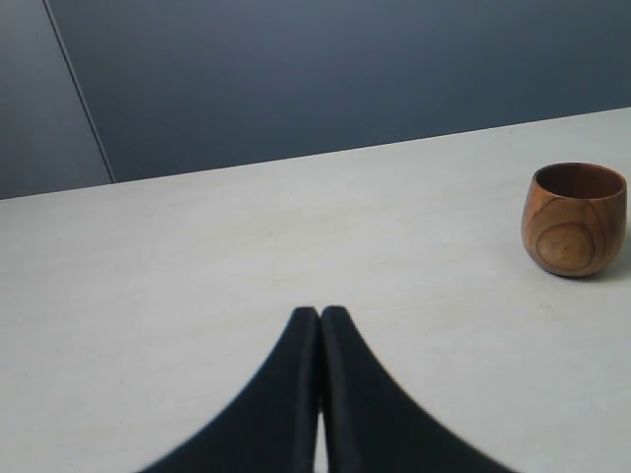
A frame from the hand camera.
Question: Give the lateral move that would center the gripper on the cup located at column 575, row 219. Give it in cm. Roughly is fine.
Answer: 19 centimetres to the right

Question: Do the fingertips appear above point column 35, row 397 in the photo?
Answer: yes

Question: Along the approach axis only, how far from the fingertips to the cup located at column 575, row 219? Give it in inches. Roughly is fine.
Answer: 9 inches

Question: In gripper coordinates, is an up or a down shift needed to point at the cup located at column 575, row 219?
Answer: down

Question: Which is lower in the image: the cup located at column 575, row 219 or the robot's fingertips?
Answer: the robot's fingertips

